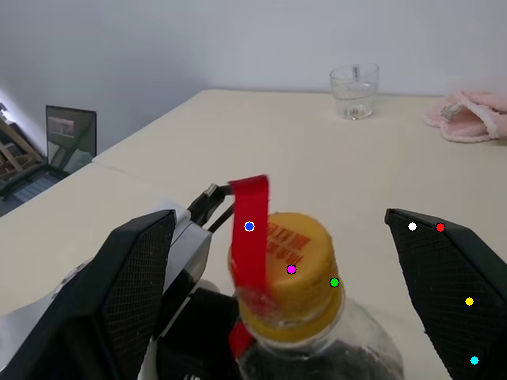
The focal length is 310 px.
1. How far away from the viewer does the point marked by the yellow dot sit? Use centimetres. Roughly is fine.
~7 cm.
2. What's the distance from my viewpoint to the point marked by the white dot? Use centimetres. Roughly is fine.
~9 cm.
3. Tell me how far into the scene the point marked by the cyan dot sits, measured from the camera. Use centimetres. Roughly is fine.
~6 cm.
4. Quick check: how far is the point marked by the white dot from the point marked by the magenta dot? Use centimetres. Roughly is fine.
~4 cm.
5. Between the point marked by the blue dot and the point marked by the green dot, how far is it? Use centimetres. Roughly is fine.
~3 cm.
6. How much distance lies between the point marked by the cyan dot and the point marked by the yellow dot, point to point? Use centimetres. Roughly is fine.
~1 cm.
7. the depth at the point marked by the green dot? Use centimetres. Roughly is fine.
~9 cm.
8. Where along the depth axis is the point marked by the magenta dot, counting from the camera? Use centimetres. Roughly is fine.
~8 cm.
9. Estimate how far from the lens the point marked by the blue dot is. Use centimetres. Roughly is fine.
~8 cm.
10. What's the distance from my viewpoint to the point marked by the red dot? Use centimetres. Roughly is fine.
~8 cm.
